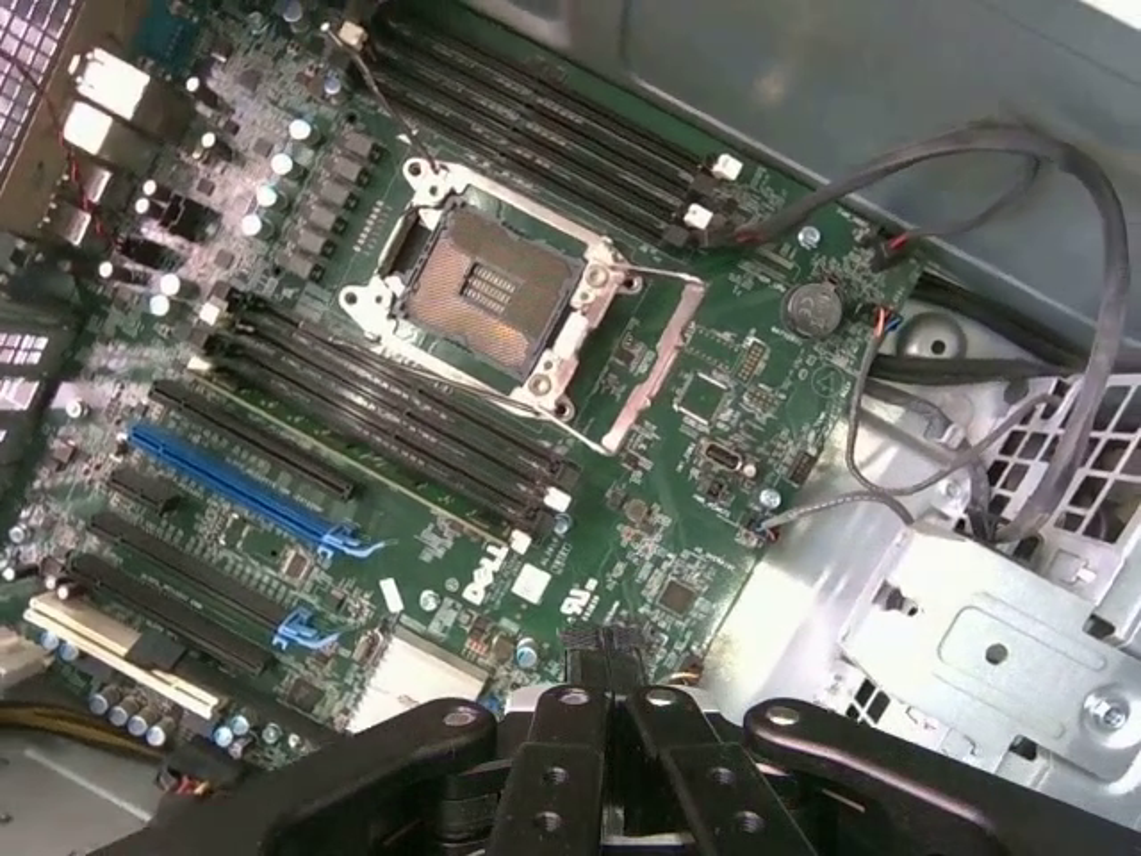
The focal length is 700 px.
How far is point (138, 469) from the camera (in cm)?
28.6
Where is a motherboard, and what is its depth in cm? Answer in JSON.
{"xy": [425, 409], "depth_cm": 27.7}
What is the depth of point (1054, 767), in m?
0.197
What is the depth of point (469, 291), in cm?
27.4
